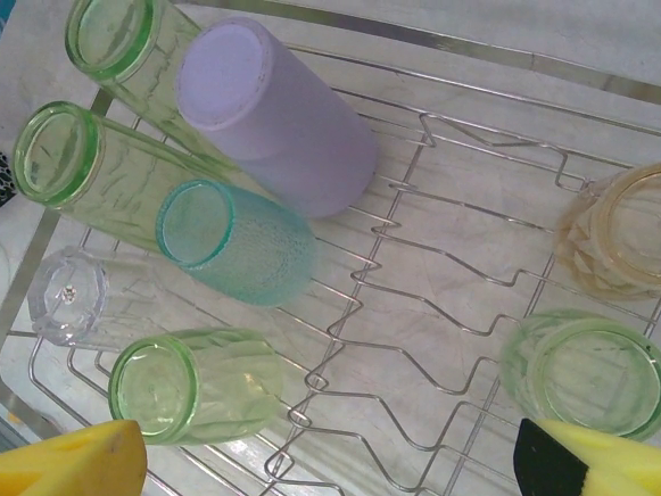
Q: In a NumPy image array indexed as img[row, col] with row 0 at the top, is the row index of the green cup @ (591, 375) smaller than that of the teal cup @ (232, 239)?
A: no
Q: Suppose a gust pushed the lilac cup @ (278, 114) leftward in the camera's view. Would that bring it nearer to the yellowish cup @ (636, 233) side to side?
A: no
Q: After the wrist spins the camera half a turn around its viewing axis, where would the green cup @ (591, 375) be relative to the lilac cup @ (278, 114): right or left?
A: left
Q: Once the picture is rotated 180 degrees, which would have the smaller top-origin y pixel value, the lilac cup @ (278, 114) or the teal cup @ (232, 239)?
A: the teal cup
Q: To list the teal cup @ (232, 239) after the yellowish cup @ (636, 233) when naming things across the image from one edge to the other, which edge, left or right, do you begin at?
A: right
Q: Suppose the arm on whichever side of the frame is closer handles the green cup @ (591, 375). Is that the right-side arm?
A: yes
